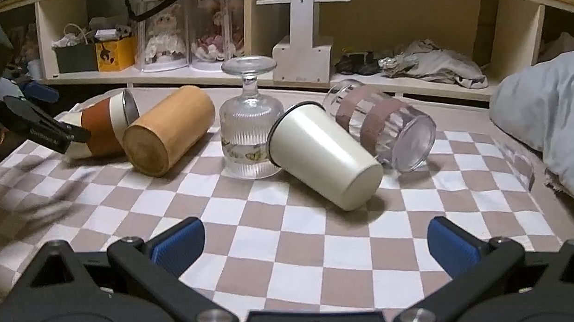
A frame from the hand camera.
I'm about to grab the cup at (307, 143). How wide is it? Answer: Probably around 2.6 inches.
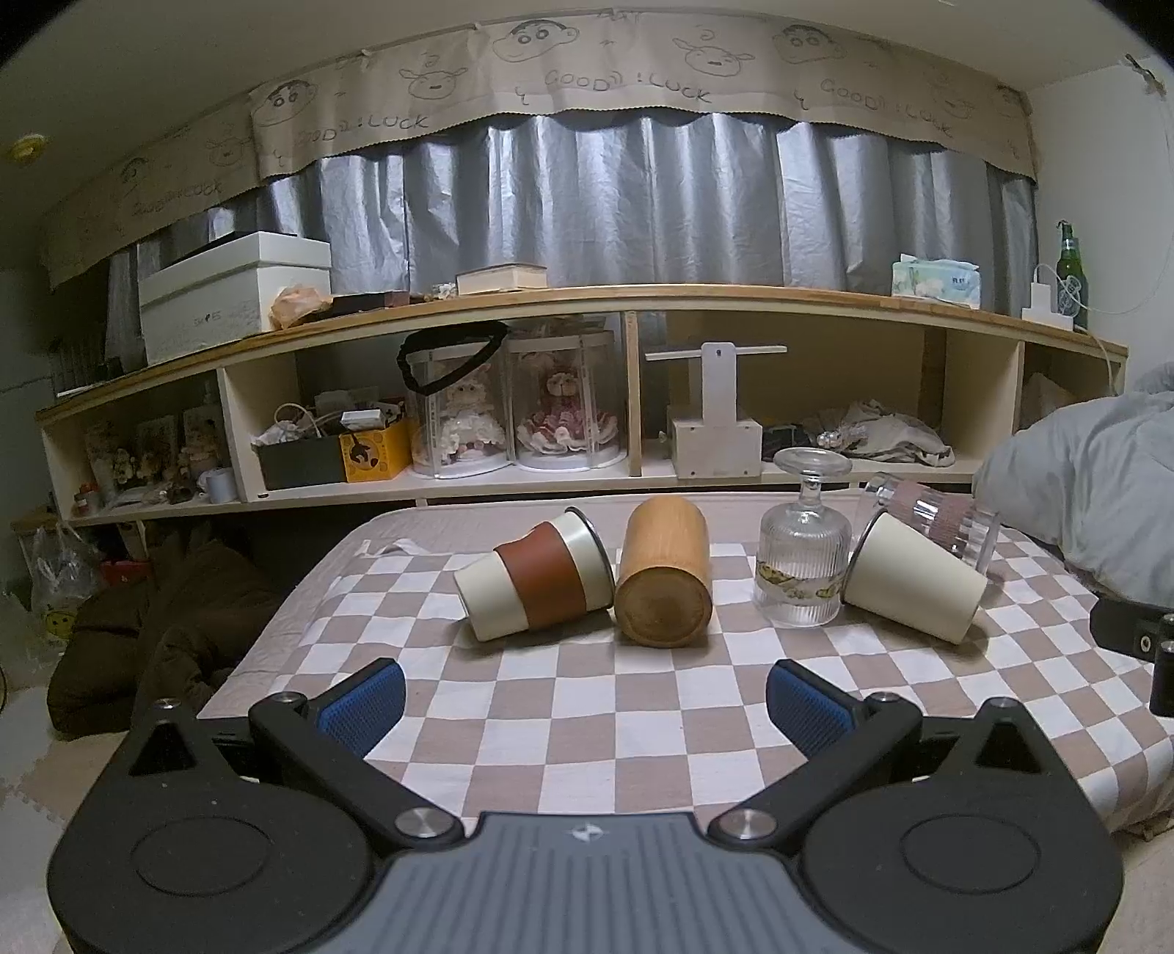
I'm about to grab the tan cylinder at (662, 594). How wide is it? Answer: Probably around 2.5 inches.
